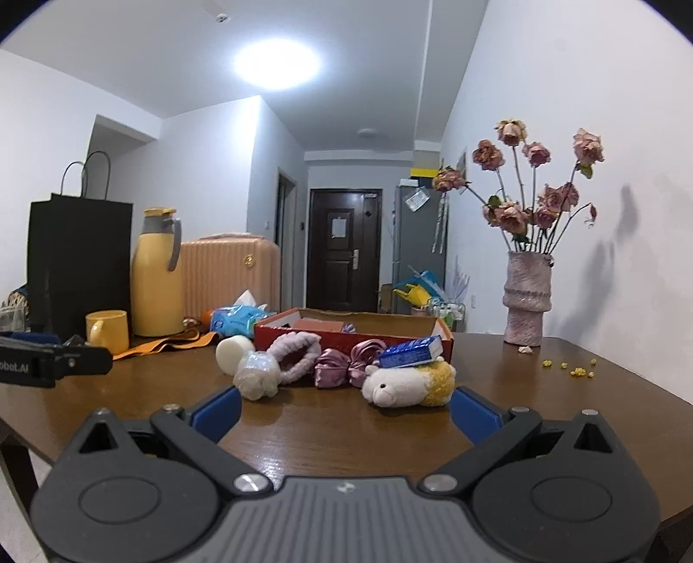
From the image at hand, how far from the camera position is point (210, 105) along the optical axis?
9.176 feet

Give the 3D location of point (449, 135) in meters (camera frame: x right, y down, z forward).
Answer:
(1.045, -1.819, 2.832)

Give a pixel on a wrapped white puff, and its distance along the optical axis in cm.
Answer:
(256, 373), 38.5 cm

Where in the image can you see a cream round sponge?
[233, 352]

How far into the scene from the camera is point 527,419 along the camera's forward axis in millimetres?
82

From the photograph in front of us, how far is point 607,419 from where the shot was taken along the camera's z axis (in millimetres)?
314

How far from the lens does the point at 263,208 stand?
10.961 feet

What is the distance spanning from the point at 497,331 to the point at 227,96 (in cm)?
332.1

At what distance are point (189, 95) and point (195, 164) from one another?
2.630 ft

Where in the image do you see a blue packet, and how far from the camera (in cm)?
[411,351], 39.7 cm

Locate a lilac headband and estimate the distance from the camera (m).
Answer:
(294,354), 0.476 m

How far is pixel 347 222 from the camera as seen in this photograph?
16.236 feet

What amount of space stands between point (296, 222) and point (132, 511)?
478.8 centimetres

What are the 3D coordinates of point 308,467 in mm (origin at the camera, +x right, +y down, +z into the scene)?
(-34, 136, 259)

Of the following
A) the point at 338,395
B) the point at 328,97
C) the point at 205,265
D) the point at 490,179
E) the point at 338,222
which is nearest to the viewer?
the point at 338,395

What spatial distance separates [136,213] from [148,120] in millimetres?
1125

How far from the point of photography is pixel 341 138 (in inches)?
159.13

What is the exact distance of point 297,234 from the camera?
183.90 inches

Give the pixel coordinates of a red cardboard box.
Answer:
[277, 331]

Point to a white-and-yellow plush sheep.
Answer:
(407, 383)

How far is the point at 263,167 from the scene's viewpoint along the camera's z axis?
3.136 m

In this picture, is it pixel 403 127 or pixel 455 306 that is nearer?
pixel 455 306

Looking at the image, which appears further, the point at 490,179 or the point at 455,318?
the point at 455,318
